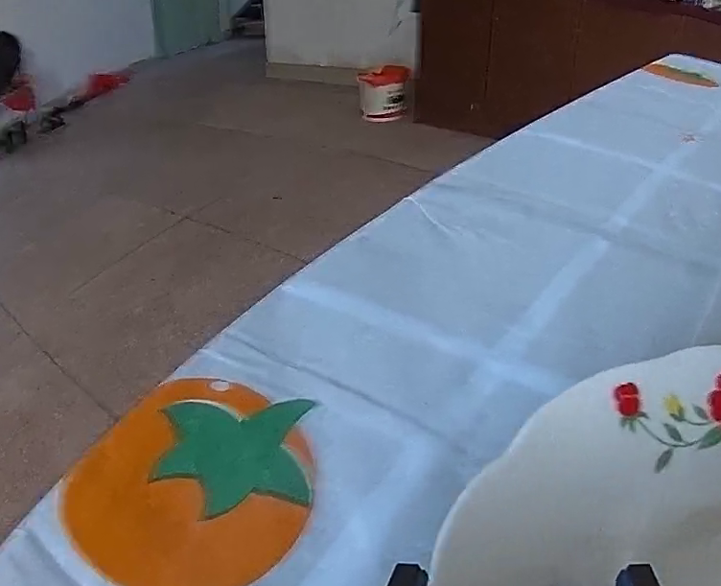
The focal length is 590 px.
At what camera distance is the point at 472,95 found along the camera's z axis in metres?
2.55

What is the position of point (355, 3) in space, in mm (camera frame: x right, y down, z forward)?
(-133, -1704, 3189)

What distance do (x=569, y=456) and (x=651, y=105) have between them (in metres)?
0.41

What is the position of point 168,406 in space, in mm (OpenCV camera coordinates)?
(-66, 34, 191)

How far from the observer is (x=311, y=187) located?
2285 millimetres

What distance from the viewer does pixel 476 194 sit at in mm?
292

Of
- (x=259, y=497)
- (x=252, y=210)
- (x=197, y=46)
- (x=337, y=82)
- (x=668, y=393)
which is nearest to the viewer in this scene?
(x=668, y=393)

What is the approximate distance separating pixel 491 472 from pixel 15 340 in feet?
6.63

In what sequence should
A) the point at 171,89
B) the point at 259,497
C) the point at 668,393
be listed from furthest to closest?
the point at 171,89 → the point at 259,497 → the point at 668,393

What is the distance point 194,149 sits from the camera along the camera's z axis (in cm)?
287.7

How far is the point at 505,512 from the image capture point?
0.367 ft

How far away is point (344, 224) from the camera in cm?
201.0

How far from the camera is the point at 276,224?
206.8cm

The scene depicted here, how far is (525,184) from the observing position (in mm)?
300

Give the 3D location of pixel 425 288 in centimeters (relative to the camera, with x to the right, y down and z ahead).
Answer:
(2.5, -0.2, 22.7)

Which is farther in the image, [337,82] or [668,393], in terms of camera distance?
[337,82]

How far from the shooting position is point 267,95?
350.7 cm

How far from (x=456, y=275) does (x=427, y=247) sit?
25 mm

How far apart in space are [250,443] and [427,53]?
8.832 ft

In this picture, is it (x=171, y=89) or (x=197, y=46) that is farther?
(x=197, y=46)

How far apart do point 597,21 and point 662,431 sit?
230.7cm

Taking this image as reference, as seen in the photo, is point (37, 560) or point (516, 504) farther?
point (37, 560)

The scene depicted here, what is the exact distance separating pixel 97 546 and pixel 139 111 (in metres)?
4.14
